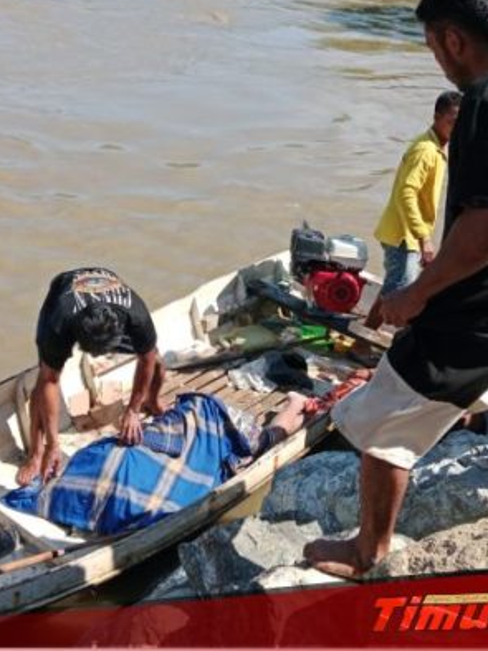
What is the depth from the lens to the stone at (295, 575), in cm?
316.6
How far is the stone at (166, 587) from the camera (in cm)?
392.2
